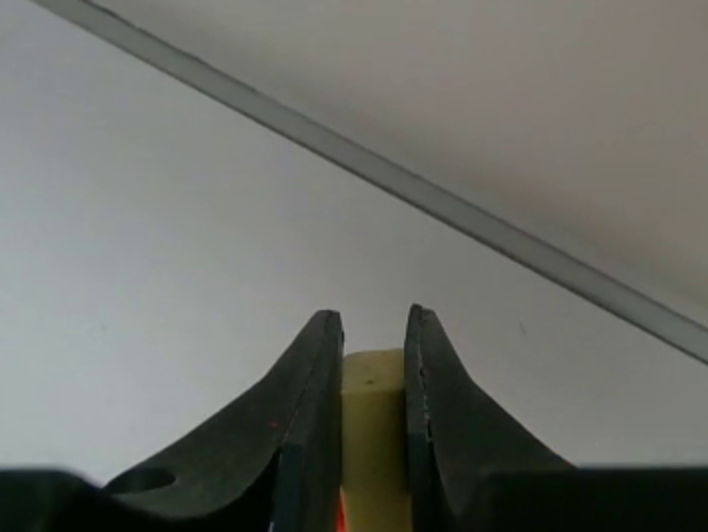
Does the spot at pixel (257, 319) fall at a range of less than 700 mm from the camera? Yes
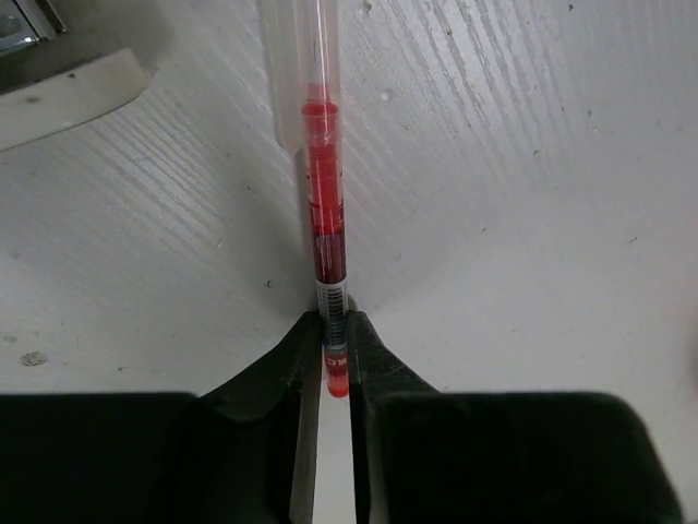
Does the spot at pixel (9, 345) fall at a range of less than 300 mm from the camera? Yes
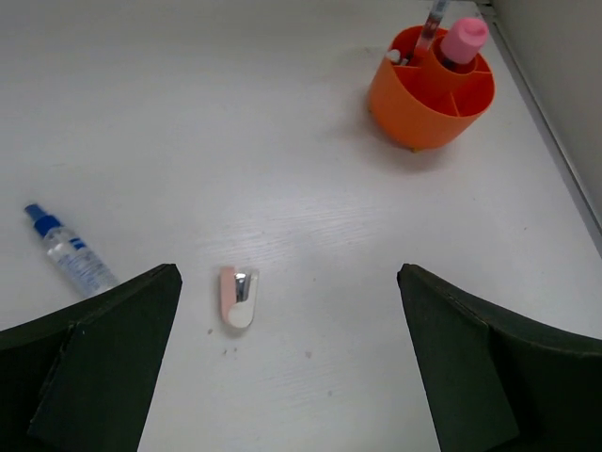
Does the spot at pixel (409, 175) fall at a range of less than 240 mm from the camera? No
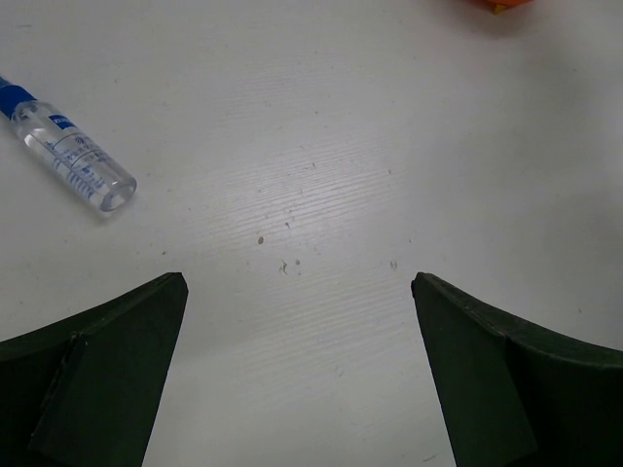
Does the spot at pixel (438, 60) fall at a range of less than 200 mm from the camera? No
